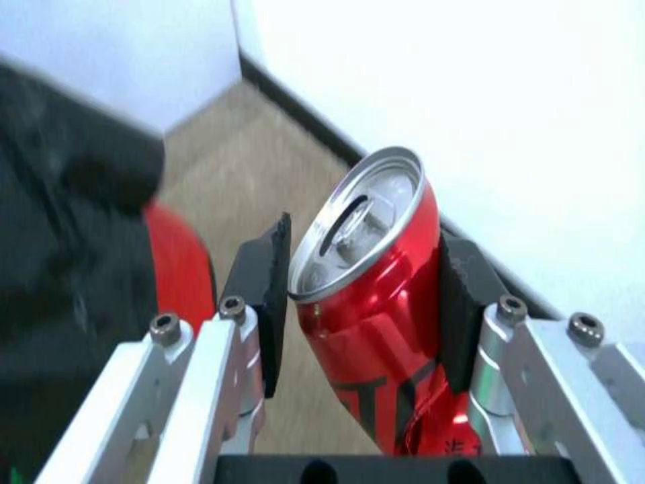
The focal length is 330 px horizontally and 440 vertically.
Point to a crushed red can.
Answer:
(373,295)

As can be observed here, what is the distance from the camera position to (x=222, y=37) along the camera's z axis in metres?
0.747

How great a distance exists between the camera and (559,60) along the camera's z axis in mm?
354

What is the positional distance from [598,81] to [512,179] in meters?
0.136

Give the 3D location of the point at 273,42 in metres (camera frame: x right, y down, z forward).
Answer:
(-0.105, -0.329, 0.702)

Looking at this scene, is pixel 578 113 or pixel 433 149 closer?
pixel 578 113

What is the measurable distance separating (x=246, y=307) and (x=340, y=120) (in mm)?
615

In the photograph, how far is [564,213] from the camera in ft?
1.406

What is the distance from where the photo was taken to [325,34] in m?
0.588

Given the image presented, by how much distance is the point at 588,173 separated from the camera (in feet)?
1.262

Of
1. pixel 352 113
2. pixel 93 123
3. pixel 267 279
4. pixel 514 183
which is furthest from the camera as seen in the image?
pixel 352 113

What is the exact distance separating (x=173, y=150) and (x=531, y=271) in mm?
712

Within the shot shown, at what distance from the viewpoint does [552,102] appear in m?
0.377

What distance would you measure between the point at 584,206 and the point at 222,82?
0.745 metres

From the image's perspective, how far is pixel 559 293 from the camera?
0.488 metres

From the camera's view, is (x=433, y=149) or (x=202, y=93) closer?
(x=433, y=149)

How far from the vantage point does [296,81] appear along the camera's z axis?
70.9 cm

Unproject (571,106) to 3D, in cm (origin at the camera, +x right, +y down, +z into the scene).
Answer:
(28.2, -11.8, 36.6)
